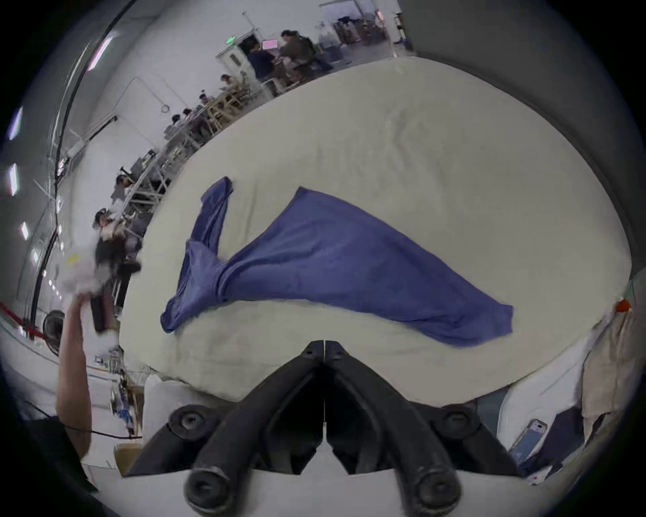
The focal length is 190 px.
Next, the distance between the surface at (306, 191) and the surface at (392, 122). Answer in inches. Number only. 10.8
How far off is the surface at (358, 153) from whoever took this picture? Answer in inches. Number only. 13.8
Estimate the distance that separates the surface at (311, 231) and the surface at (308, 197). Answer in inches. Number only. 3.2
What's the camera's distance to the surface at (213, 250)? Answer in inches. Number only. 16.5
How far is the surface at (311, 231) from where the picture was taken? Answer in inches. Number only. 12.2
